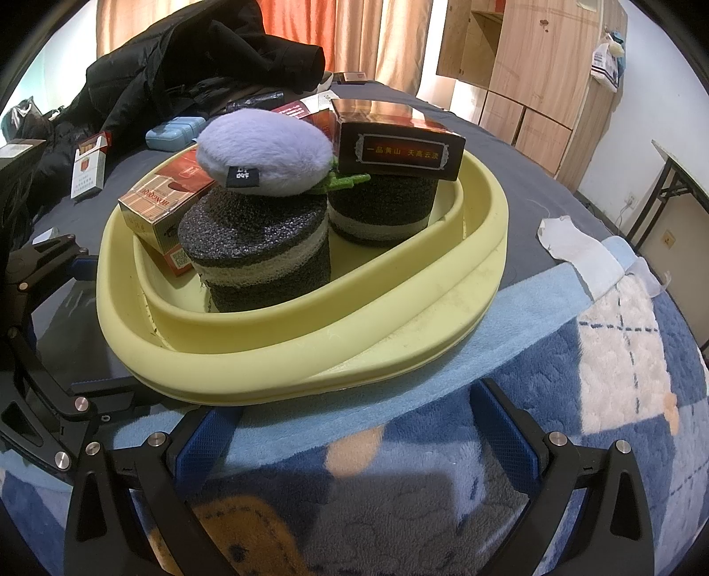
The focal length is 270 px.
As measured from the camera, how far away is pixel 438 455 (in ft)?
0.302

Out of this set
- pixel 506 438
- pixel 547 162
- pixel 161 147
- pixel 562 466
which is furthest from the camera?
pixel 547 162

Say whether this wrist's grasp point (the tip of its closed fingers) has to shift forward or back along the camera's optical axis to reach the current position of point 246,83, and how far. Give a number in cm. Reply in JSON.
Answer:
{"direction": "forward", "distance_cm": 20.8}

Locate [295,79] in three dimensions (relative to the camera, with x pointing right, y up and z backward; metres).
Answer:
(-0.093, 0.375, -0.325)

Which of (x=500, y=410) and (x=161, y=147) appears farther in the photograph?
(x=161, y=147)

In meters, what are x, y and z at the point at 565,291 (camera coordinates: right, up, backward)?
(0.127, 0.011, -0.130)

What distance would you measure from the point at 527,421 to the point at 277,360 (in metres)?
0.083

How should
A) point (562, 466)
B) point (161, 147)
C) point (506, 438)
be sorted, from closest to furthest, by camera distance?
1. point (562, 466)
2. point (506, 438)
3. point (161, 147)

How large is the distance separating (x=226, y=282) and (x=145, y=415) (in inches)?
2.91

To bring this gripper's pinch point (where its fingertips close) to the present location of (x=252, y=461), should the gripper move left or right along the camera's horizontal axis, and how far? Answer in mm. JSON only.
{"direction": "left", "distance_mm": 37}

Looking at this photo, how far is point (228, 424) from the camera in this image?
86mm

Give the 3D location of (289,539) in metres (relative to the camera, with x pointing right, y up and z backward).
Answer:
(-0.023, -0.081, -0.071)

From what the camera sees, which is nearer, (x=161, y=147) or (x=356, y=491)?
(x=356, y=491)

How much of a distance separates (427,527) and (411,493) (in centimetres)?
1.6

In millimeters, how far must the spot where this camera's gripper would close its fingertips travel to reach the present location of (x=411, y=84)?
2371

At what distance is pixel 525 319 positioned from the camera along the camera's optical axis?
0.119 meters

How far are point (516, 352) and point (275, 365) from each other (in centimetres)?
10.5

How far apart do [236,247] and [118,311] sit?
0.054 meters

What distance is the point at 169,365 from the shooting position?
6.5 centimetres

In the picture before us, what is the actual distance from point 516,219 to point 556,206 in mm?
95

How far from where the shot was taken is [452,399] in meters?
0.102

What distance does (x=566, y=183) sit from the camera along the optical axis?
1249mm

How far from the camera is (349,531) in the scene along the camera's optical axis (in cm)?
7.5

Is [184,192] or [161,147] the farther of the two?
[161,147]

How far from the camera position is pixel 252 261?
82 mm

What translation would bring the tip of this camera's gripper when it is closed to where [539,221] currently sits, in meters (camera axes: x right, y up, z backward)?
(0.161, 0.114, -0.063)

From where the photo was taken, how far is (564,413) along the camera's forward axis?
3.83 inches
